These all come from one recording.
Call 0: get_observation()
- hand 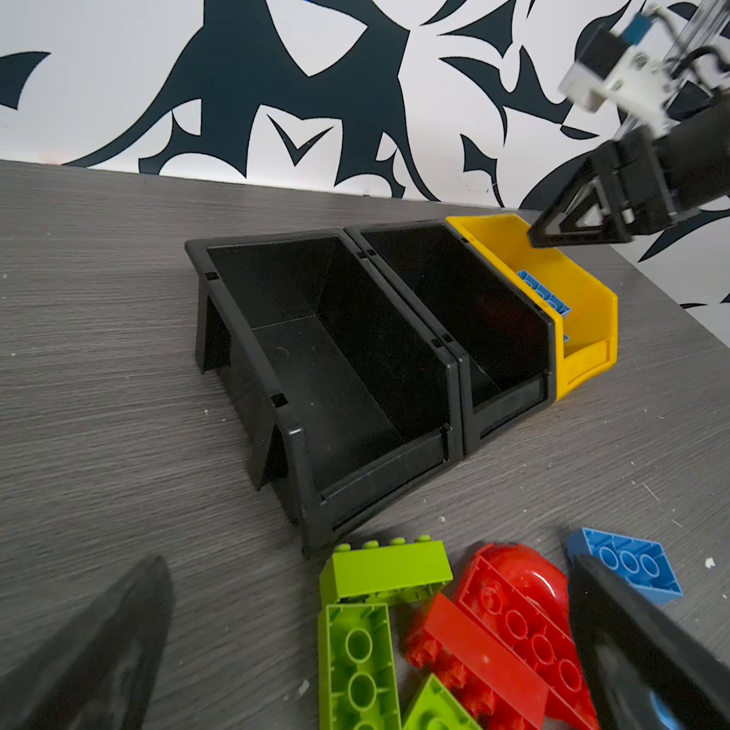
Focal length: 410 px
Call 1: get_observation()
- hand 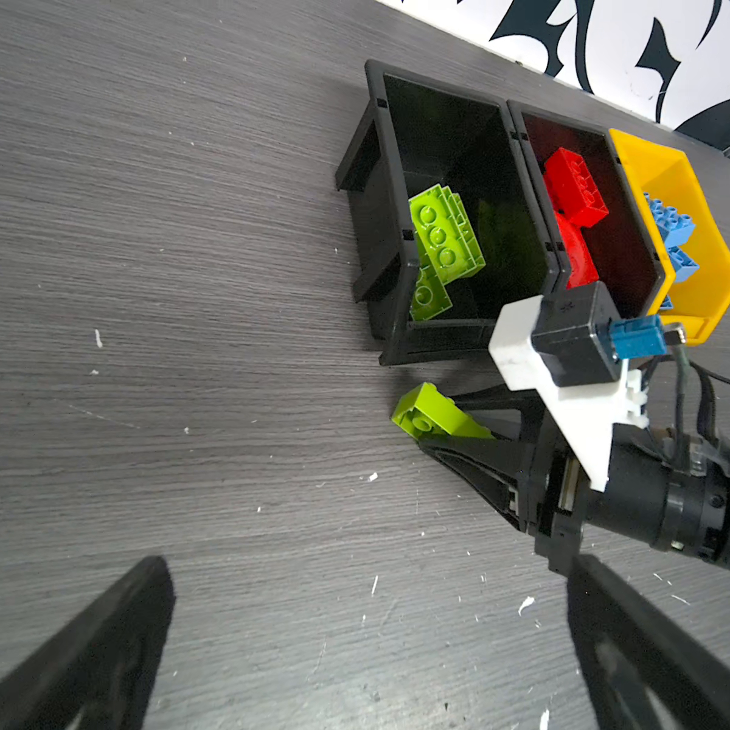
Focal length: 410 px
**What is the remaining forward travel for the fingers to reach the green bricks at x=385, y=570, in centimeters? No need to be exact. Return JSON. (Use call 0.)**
{"value_cm": 8}

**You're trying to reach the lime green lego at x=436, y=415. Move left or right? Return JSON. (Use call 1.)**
{"value": "right"}

